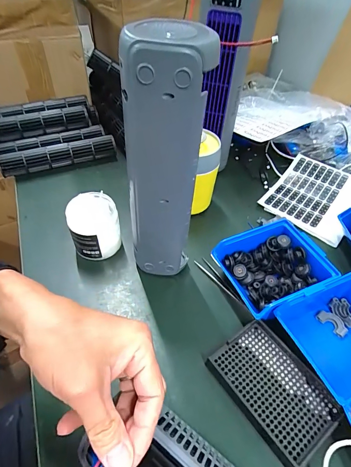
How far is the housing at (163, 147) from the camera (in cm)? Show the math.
Opposite edges: (169, 19), (169, 275)
True size ≈ 30.7 cm
Size in pixels = 275 - 19 = 256 px
Focal length ≈ 290 px
Depth = focal length · true size / size in pixels = 290 · 30.7 / 256 = 34.8 cm
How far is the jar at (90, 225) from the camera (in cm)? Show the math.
Opposite edges: (93, 191), (93, 260)
True size ≈ 10.8 cm
Size in pixels = 260 - 191 = 69 px
Depth = focal length · true size / size in pixels = 290 · 10.8 / 69 = 45.4 cm
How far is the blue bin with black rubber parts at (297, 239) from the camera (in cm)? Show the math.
Opposite edges: (234, 288), (312, 241)
True size ≈ 13.3 cm
Size in pixels = √((312 - 234)² + (288 - 241)²) = 91 px
Depth = focal length · true size / size in pixels = 290 · 13.3 / 91 = 42.4 cm
